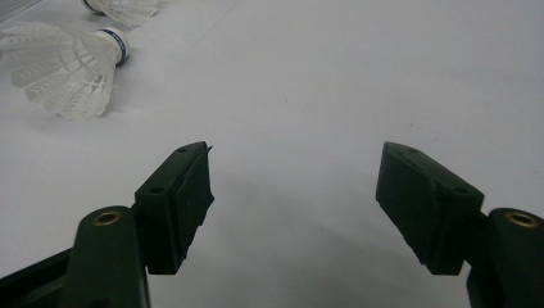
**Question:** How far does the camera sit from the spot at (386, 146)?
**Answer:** 94 millimetres.

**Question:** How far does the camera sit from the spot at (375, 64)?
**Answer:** 192 millimetres.

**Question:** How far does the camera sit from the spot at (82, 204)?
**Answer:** 143 millimetres.

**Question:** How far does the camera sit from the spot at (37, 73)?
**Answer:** 183 millimetres.

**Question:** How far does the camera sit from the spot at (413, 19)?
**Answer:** 224 millimetres.

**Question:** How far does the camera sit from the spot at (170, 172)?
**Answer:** 76 millimetres.

